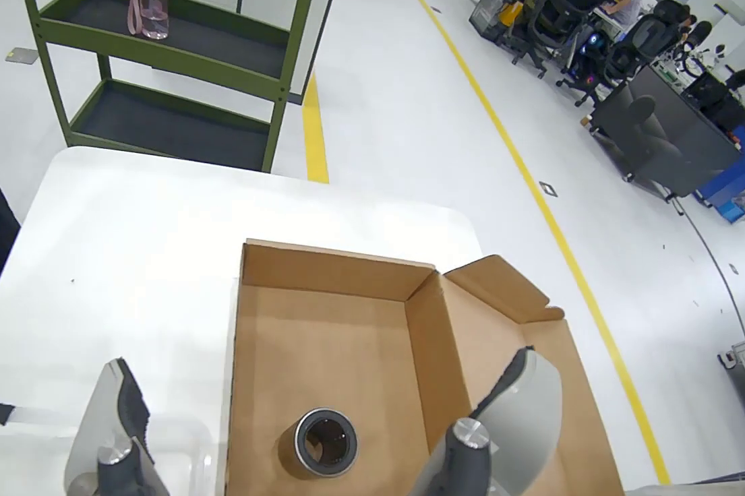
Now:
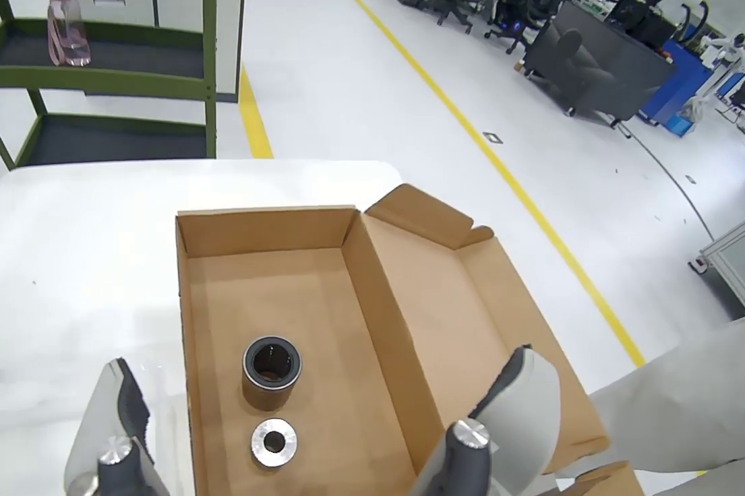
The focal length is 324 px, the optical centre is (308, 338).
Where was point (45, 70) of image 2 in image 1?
[119, 37]
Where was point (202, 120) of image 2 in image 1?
[267, 119]
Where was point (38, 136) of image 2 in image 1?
[97, 100]
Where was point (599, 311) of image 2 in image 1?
[623, 389]
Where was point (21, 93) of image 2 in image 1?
[90, 55]
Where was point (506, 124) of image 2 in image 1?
[564, 177]
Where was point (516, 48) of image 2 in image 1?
[585, 102]
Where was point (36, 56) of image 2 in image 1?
[113, 21]
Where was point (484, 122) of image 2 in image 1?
[542, 172]
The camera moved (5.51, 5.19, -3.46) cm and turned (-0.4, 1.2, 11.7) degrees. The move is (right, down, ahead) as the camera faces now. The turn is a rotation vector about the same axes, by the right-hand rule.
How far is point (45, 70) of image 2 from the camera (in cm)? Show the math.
In image 1: (119, 37)
Lens distortion: too large to triangulate
Depth by eye ≈ 76.0 cm
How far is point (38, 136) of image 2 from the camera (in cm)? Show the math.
In image 1: (97, 100)
Lens distortion: too large to triangulate
Depth by eye ≈ 109.1 cm
